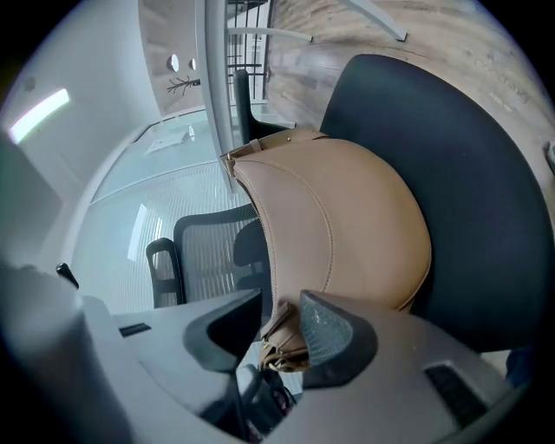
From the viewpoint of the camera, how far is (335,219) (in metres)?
0.126

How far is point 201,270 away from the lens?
1.357 feet

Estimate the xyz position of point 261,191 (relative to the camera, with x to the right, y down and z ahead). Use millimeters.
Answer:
(-20, -38, 144)

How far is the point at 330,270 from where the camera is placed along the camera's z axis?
0.379 ft

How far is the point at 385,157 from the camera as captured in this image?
14.8 cm

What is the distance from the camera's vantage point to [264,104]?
6.470 feet

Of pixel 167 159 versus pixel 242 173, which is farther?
pixel 167 159

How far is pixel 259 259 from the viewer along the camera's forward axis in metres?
0.394

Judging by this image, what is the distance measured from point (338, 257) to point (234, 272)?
0.358 m

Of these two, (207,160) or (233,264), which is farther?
(207,160)

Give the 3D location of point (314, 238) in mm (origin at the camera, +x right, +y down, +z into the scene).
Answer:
(34, 14, 125)

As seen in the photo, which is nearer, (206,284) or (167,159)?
(206,284)

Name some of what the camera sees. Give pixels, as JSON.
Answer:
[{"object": "fine toothed zipper", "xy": [268, 247]}]

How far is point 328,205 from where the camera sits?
0.131 meters

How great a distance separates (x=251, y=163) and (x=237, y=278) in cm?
34.8

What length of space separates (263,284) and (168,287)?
38.2 cm

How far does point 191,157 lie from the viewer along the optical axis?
93.7 centimetres

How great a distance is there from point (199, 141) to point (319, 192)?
1499 millimetres
